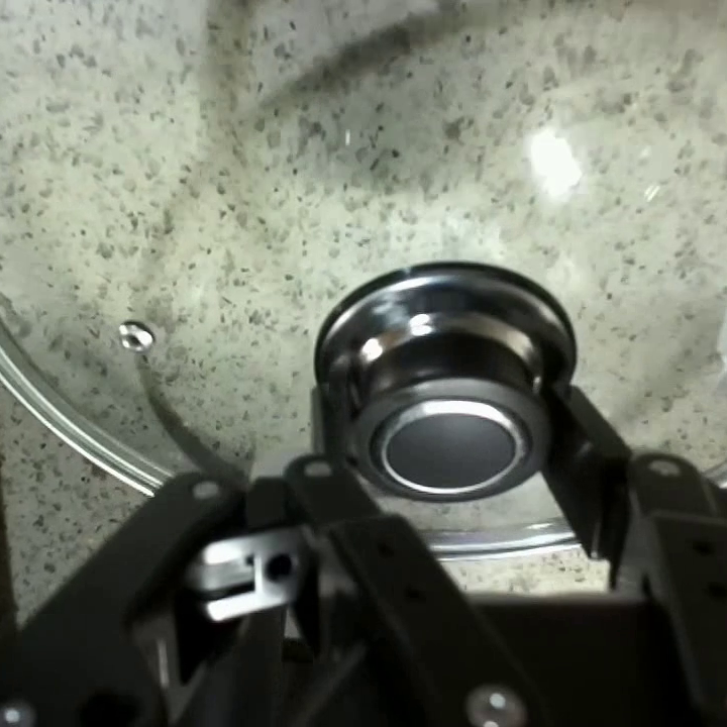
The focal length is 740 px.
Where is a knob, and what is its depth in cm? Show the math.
Position in the image: (444, 373)
Edges: (409, 498), (468, 262)
Size in pixels = √((468 − 409)² + (498 − 262)²) = 243 px
Real size ≈ 5.4 cm
Distance from the camera = focal length × real size / size in pixels = 740 × 5.4 / 243 = 16.4 cm
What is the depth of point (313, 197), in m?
0.260
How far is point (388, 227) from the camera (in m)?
0.263
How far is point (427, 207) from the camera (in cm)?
25.9
